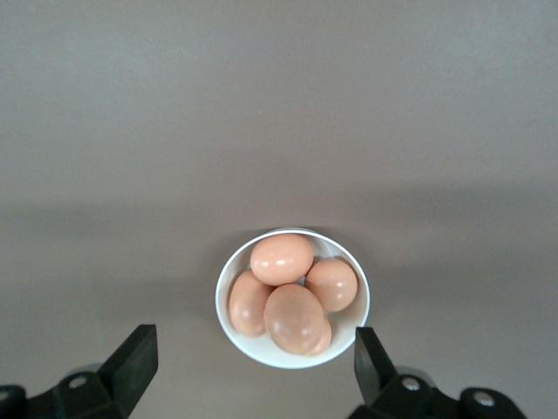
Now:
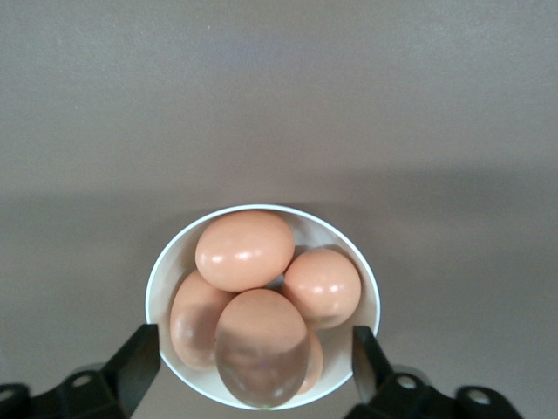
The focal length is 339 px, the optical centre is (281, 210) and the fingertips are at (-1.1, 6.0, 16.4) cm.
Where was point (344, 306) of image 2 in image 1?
[346, 297]
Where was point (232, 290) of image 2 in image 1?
[273, 284]
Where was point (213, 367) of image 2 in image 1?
[261, 335]
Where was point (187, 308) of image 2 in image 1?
[243, 296]
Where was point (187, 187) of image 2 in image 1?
[240, 214]
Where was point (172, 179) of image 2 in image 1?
[230, 209]
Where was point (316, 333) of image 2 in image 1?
[327, 316]
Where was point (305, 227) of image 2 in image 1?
[321, 244]
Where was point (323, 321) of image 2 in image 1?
[332, 306]
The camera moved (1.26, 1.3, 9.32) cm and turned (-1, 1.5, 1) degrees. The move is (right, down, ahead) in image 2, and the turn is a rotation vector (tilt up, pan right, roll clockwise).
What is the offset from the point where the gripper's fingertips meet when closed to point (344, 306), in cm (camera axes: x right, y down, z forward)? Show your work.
Same point in image 1: (346, 297)
Lens distortion: small
With the camera's turn undone = (346, 297) rotated by (1, -1.5, -1) degrees = (338, 289)
Disparity in y = 289 - 306 = -17 px
Pixels from centre = 289 - 210 = 79 px
Depth = (focal length * move down - pixels from centre * move ahead) / disparity = (339 * 1.3 - 79 * 9.32) / (-17) = (440.7 - 736.28) / (-17) = -295.58 / (-17) = 17.4 cm
Right of the camera = (x - centre x) * depth / focal length = (344 - 281) * 17.4 / 339 = 3.2 cm
Down from the camera = (y - centre y) * depth / focal length = (306 - 210) * 17.4 / 339 = 4.9 cm
From the fingertips = (right, down, depth) - fingertips = (3.2, 4.9, 17.4) - (-1.1, 6.0, 16.4) = (4.3, -1.1, 1.0) cm
If I closed now, would that point be between the fingertips? maybe
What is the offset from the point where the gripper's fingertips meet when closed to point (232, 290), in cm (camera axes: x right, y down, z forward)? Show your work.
Same point in image 1: (273, 284)
Lens distortion: small
With the camera's turn undone = (273, 284) rotated by (1, -1.5, -1) degrees = (265, 278)
Disparity in x = 265 - 232 = 33 px
Pixels from centre = 265 - 281 = -16 px
Depth = (focal length * move right - pixels from centre * move ahead) / disparity = (339 * 1.26 - (-16) * 9.32) / 33 = (427.14 - (-149.12)) / 33 = 576.26 / 33 = 17.5 cm
Right of the camera = (x - centre x) * depth / focal length = (232 - 281) * 17.5 / 339 = -2.5 cm
Down from the camera = (y - centre y) * depth / focal length = (290 - 210) * 17.5 / 339 = 4.1 cm
From the fingertips = (right, down, depth) - fingertips = (-2.5, 4.1, 17.5) - (-1.1, 6.0, 16.4) = (-1.4, -1.9, 1.1) cm
If I closed now, would that point be between the fingertips? maybe
